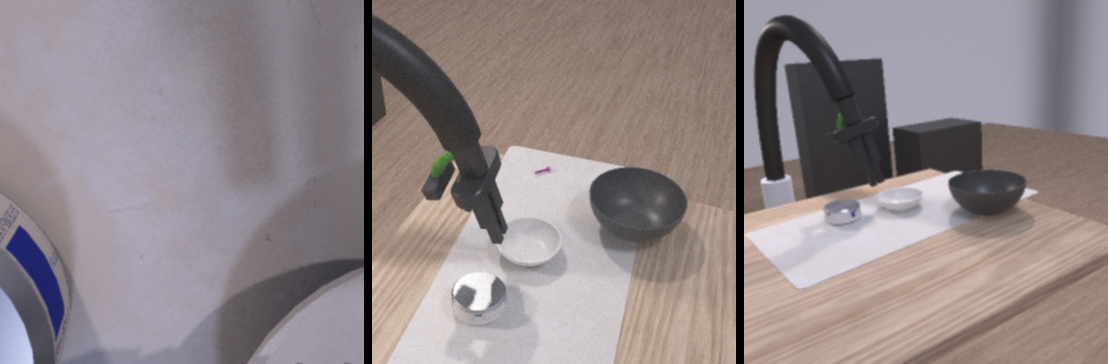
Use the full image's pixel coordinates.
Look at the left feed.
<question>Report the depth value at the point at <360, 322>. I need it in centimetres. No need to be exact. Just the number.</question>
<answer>19</answer>
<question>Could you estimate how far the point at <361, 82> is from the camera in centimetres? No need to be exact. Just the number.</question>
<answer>17</answer>
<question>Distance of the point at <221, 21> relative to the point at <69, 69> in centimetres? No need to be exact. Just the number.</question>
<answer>4</answer>
